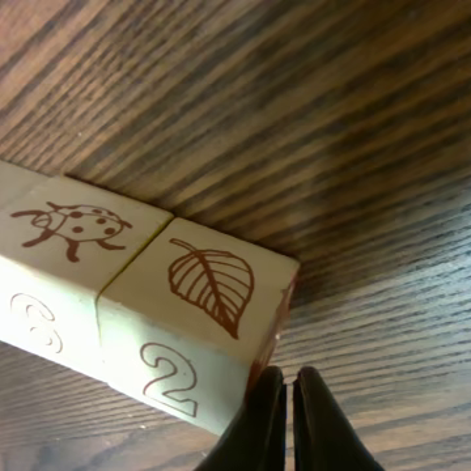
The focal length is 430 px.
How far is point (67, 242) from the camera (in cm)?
8.6
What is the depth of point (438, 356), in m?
0.100
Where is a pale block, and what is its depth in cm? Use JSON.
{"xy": [192, 306], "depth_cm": 8.0}
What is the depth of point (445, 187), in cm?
7.7
